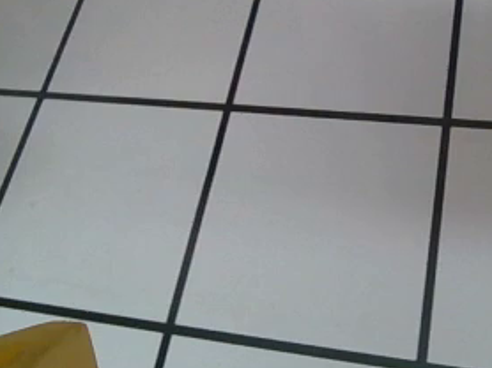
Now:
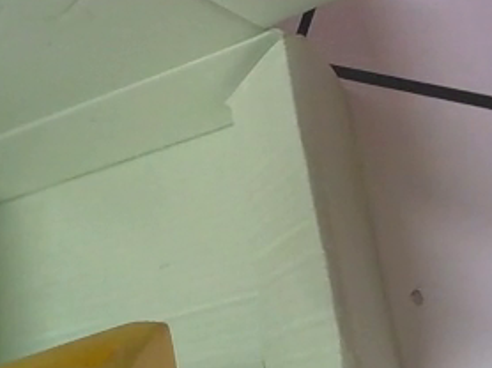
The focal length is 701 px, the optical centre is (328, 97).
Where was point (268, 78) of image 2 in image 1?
hidden
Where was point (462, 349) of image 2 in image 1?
out of view
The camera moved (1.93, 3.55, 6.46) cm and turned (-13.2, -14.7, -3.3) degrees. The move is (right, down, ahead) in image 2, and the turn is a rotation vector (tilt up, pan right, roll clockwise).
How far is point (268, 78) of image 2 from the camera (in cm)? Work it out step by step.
Same point in image 1: hidden, so can't triangulate
Depth ~ 18.9 cm
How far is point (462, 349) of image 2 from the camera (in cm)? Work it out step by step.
Same point in image 1: out of view, so can't triangulate
Depth ~ 18.5 cm
